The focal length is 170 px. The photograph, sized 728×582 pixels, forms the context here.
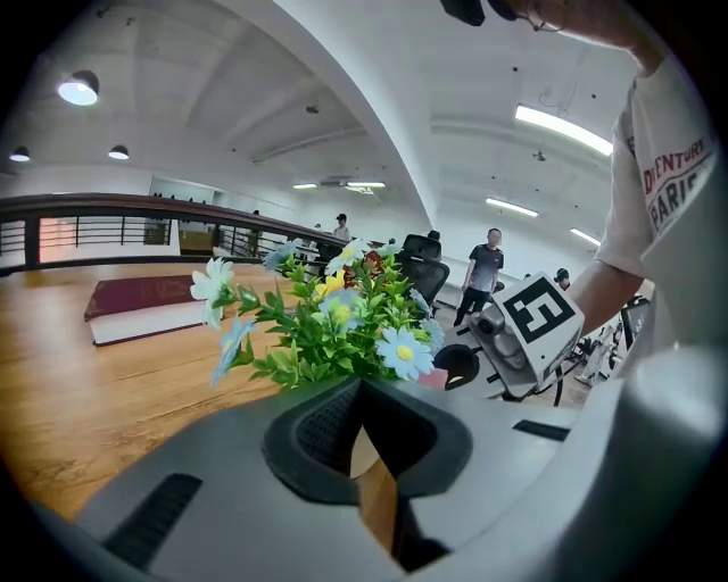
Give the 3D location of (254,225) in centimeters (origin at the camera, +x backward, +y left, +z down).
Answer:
(-71.6, 50.6, -32.0)

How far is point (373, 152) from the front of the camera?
315.7cm

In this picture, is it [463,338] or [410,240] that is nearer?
[463,338]

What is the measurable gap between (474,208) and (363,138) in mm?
3472

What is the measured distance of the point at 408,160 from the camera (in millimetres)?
1791

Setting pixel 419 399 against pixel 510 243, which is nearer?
pixel 419 399

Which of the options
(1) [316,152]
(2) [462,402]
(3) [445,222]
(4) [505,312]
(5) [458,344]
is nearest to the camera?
(2) [462,402]

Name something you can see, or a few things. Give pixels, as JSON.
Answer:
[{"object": "leaves", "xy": [330, 335]}, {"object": "dark red book", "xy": [143, 307]}]

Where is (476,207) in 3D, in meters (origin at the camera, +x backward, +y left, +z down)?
(-3.989, -3.236, -2.380)

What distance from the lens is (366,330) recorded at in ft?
0.365

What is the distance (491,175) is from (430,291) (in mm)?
3678

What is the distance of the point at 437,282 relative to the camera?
48.46 inches

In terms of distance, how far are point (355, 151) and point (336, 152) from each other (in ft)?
1.719

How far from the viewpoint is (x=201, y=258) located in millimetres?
571

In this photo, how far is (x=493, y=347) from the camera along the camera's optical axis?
0.143 metres

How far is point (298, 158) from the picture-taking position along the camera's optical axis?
391.4 cm

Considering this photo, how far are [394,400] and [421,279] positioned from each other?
128.6cm

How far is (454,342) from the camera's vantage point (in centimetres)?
17.9
